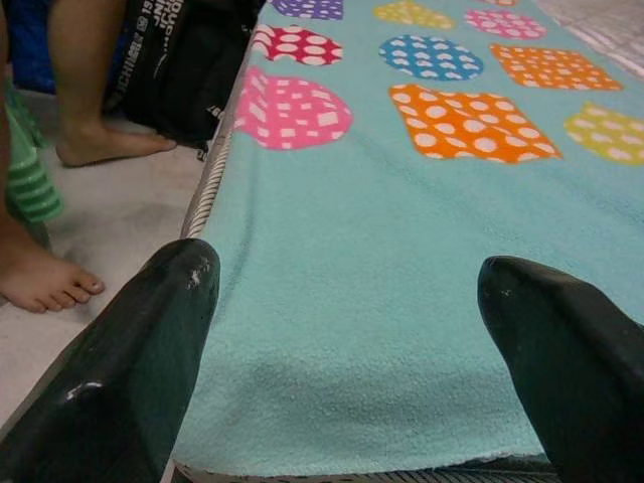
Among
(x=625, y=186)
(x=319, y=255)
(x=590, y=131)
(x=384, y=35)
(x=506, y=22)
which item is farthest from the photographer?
(x=506, y=22)

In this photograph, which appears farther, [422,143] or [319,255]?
[422,143]

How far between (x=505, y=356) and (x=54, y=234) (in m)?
0.94

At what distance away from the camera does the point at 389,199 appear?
29.7 cm

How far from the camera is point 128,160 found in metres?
0.98

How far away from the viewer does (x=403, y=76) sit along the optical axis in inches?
18.28

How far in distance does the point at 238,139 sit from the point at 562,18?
70.2 centimetres

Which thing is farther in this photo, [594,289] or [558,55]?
[558,55]

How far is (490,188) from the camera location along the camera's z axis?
31.7cm

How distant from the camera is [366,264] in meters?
0.25

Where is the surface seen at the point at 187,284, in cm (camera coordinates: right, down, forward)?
(-2.7, 0.9, 8.0)

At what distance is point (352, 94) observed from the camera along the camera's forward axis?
41.7 centimetres

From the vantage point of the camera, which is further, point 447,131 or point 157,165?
point 157,165

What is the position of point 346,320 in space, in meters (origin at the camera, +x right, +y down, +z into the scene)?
(0.012, 0.044, 0.219)

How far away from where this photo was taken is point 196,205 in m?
0.30

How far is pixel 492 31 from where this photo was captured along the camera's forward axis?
62.2cm

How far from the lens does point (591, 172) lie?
1.144 ft

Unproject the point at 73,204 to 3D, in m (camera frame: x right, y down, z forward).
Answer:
(-0.538, -0.075, 0.876)

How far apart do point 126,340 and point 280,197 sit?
9.05 inches

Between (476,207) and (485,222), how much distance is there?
0.02 metres

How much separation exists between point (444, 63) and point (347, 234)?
350mm

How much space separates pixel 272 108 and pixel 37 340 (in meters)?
0.59

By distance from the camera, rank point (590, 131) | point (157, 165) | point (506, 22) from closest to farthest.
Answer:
point (590, 131) → point (506, 22) → point (157, 165)
